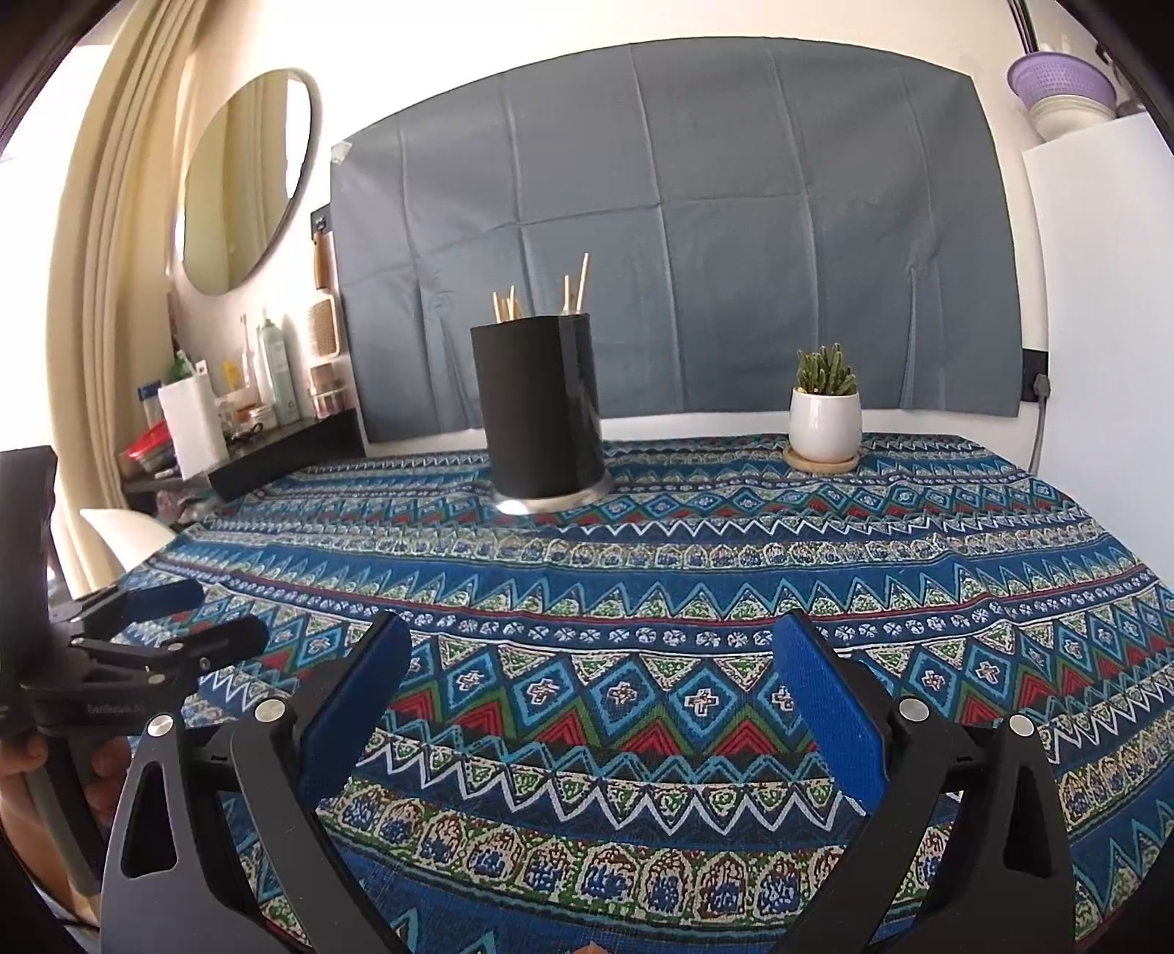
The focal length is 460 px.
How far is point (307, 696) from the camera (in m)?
0.069
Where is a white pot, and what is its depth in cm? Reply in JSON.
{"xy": [825, 422], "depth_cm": 38.1}
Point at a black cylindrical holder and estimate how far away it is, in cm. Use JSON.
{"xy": [536, 365], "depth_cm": 34.9}
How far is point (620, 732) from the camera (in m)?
0.163
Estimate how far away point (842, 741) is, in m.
0.067
